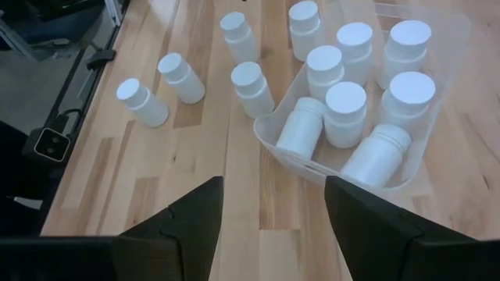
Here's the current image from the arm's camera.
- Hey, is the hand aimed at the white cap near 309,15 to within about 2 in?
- No
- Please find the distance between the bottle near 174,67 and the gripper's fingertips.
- The straight-line distance between the gripper tips and the bottle near 174,67 is 10.7 in.
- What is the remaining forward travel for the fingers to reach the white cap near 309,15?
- The forward distance from the fingertips along the tool axis to the white cap near 309,15 is 9.5 in.
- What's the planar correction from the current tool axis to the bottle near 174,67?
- The sideways and vertical offset from the gripper's axis to the bottle near 174,67 is 4.4 in to the left and 1.2 in up.
